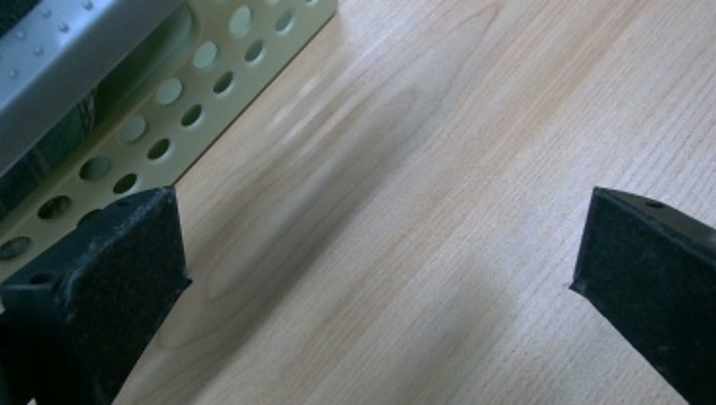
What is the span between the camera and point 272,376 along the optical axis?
0.439ft

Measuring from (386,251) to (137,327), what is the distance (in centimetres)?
8.4

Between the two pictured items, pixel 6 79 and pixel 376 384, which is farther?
pixel 376 384

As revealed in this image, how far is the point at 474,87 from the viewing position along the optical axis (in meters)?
0.156

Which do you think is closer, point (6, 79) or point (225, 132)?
point (6, 79)

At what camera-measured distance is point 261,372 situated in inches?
5.29

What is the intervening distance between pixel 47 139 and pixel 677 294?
0.132 meters

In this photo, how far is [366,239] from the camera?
0.471 ft

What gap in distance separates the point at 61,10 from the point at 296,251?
0.093m

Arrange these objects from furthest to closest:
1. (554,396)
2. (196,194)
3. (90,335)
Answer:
(196,194)
(554,396)
(90,335)

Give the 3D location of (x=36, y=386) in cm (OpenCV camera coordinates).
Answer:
(-4.7, 2.7, 5.9)

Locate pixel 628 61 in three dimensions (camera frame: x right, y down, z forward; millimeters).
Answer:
(97, -51, 154)

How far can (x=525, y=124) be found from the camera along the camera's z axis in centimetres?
15.1

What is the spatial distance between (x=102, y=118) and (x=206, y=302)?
0.067 metres

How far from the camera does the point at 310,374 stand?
5.24 inches

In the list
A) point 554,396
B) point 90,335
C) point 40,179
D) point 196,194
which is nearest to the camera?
point 90,335

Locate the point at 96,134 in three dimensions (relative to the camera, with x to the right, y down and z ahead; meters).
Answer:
(-0.069, -0.018, 0.109)

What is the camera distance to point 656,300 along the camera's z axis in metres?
0.072

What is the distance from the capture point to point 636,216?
0.074 m

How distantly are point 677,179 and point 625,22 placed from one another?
62 millimetres

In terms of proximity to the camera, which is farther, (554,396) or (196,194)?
(196,194)

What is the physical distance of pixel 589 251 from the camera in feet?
0.279

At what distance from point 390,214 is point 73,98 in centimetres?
9.6
